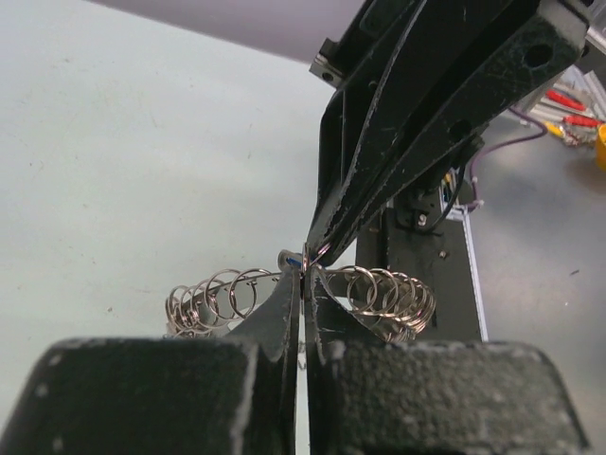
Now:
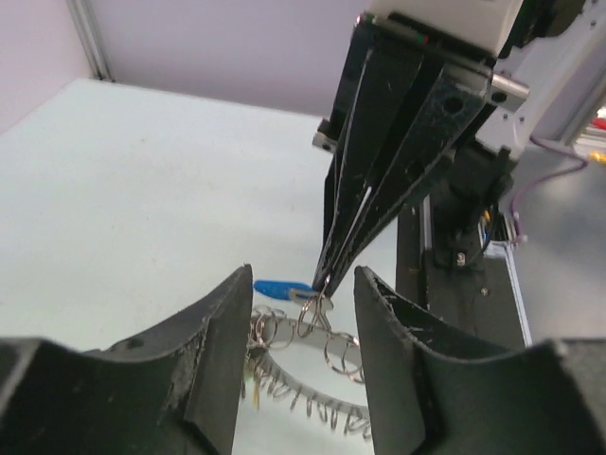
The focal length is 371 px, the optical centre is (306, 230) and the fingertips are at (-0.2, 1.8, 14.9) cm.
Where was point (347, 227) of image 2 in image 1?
[364, 190]
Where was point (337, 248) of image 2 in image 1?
[347, 214]
